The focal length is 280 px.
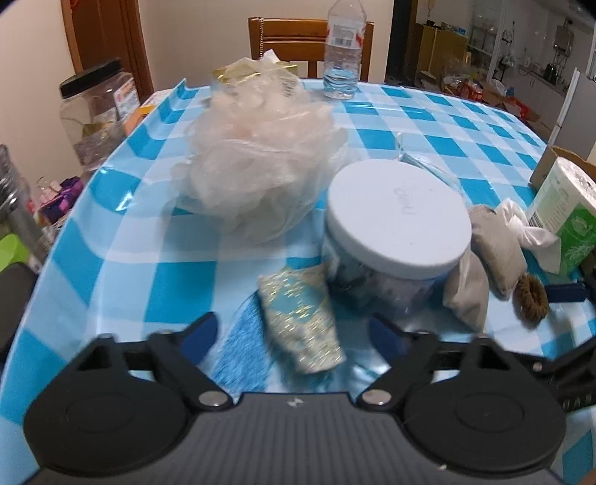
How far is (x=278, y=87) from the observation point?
6.74 inches

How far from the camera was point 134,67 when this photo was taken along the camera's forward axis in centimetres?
137.4

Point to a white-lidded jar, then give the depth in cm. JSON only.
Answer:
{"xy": [397, 228], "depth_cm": 14.8}

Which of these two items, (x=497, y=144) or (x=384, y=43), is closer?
(x=497, y=144)

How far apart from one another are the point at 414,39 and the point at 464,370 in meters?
4.004

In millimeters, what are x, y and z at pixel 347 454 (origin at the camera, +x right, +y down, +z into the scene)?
(10, 38, 41)

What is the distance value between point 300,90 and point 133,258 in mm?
196

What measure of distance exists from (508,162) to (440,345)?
0.441m

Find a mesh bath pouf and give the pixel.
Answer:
(257, 164)

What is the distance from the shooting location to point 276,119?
16.9 centimetres

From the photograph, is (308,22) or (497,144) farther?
(308,22)

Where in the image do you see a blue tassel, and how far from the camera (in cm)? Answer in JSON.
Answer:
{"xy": [242, 343], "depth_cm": 17.2}

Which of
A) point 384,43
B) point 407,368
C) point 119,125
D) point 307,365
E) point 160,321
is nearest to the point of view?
point 407,368

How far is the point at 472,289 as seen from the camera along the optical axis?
0.170 m

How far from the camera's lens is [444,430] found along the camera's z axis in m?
0.043

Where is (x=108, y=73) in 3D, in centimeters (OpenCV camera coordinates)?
(-22.3, -21.1, 22.5)

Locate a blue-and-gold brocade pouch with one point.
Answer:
(302,321)

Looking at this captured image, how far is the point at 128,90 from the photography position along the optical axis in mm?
272

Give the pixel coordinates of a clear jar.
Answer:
(97,112)

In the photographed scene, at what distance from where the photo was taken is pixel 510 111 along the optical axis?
2.043 m

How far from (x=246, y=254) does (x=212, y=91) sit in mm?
358

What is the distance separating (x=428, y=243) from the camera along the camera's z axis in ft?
0.467
